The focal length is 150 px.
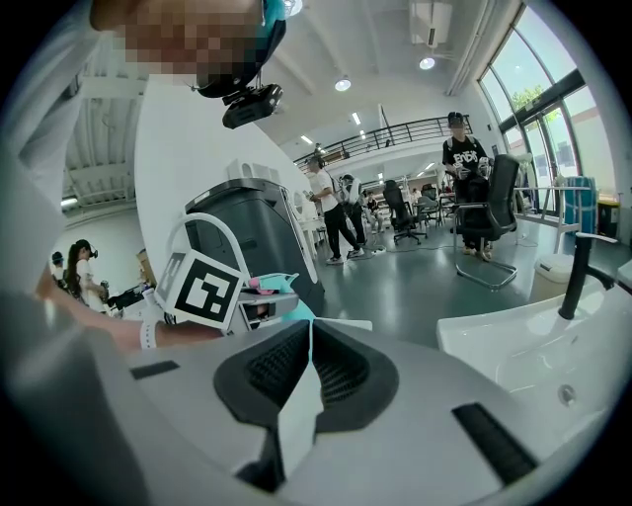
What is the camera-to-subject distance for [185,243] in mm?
706

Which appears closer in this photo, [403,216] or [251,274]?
[251,274]

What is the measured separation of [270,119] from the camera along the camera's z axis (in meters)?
4.529

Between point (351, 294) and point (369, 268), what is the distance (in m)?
0.609

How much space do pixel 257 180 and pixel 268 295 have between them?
67.8cm

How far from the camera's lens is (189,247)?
0.725 m

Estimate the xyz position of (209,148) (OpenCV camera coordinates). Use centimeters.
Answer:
(-140.8, -134.1, 151.3)

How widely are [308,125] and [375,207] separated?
425.8 centimetres

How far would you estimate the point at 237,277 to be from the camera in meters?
0.150

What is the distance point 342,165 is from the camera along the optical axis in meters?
4.905

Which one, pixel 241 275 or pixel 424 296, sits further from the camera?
pixel 424 296

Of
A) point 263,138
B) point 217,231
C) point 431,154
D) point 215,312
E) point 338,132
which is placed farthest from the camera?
point 338,132

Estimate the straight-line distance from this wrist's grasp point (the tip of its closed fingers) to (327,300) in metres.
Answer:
1.324

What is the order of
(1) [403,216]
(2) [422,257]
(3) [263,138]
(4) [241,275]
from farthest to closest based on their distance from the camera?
(3) [263,138] > (1) [403,216] > (2) [422,257] > (4) [241,275]

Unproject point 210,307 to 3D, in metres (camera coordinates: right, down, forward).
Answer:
(-0.103, 0.058, 0.124)

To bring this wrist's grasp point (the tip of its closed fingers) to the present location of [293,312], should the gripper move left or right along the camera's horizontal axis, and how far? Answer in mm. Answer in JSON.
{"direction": "left", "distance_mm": 32}

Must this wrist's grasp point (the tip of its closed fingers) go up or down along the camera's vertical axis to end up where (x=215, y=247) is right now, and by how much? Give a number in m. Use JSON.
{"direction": "up", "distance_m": 0.062}

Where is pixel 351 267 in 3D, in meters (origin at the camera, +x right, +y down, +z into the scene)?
(0.491, 0.250, 2.018)

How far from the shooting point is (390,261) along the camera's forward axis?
185.4 centimetres

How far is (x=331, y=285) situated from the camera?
5.447 feet

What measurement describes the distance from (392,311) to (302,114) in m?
6.553

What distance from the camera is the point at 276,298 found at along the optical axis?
20.8 cm

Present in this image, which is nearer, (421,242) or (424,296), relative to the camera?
(424,296)

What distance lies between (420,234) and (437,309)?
1.931 m

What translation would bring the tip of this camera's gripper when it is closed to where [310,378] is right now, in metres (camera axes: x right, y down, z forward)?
(-0.002, 0.185, 0.118)

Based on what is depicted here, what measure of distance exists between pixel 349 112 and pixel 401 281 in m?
6.005

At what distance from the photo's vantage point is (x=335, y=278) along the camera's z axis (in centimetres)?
181.3
